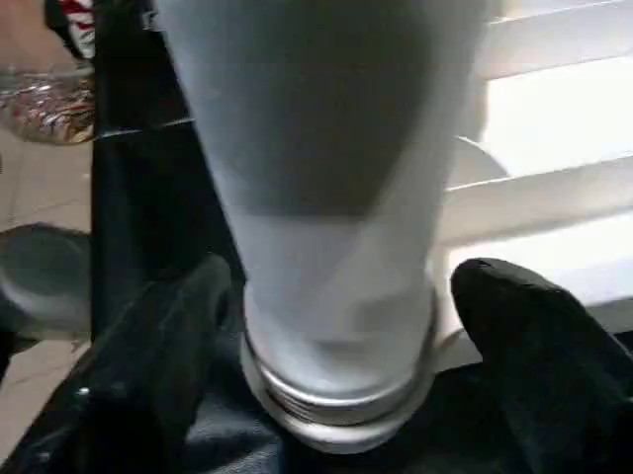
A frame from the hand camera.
what is distance of point (366, 456) to the camera Answer: 13.4 cm
Report the depth value at point (221, 368). Answer: 15.6 cm
Distance from camera to point (484, 456): does it exceed 20 cm? Answer: nope
What margin of depth does point (560, 98) have over point (469, 390)? Answer: 8.8 cm
Quick one: depth of point (550, 70)? Answer: 24.7 cm
I want to know how far point (249, 391) is from the camera. Answer: 15.0 cm
